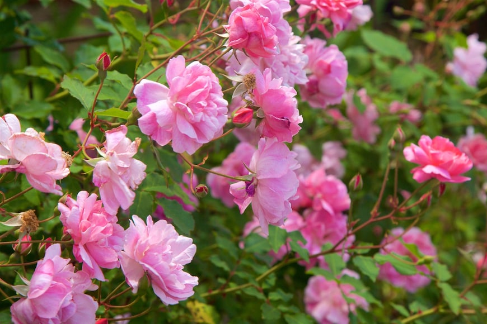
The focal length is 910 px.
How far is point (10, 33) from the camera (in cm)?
98.5
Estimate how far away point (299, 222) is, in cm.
97.8
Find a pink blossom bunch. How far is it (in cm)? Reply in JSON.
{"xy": [182, 106], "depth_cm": 68.4}
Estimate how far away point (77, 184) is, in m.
0.806
